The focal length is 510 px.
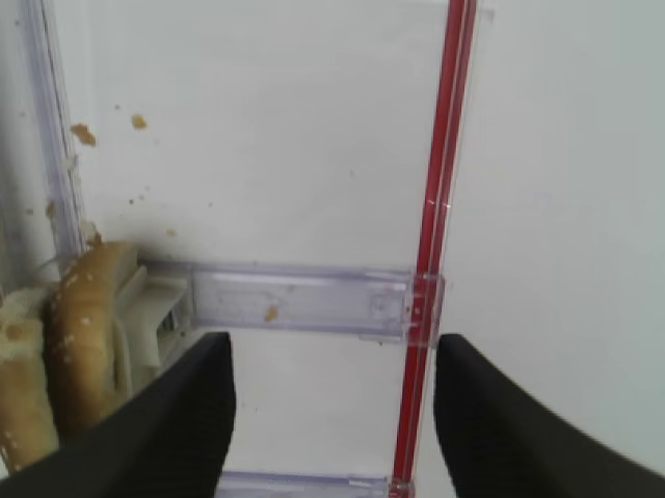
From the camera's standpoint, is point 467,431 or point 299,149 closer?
point 467,431

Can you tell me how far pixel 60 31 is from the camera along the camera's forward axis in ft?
0.650

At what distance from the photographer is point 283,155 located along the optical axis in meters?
0.214

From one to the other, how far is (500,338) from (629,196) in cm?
8.6

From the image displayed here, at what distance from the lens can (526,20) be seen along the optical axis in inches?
7.54

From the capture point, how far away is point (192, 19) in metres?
0.195

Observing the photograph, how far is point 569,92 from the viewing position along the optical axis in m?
0.201

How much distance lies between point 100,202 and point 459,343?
0.179m

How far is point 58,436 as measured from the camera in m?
0.163

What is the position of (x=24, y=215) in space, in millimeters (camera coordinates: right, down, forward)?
(-139, -8, 228)

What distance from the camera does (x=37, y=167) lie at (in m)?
0.220

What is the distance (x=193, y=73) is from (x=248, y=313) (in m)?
0.112

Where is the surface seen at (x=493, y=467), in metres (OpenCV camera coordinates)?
(0.026, 0.038, 0.084)

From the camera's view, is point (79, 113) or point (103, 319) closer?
point (103, 319)

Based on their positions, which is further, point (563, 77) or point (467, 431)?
point (563, 77)

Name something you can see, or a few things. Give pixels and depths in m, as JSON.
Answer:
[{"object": "red strip", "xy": [436, 229], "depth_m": 0.226}]

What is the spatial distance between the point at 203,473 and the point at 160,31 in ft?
0.540

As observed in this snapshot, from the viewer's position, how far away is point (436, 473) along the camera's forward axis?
0.925 ft
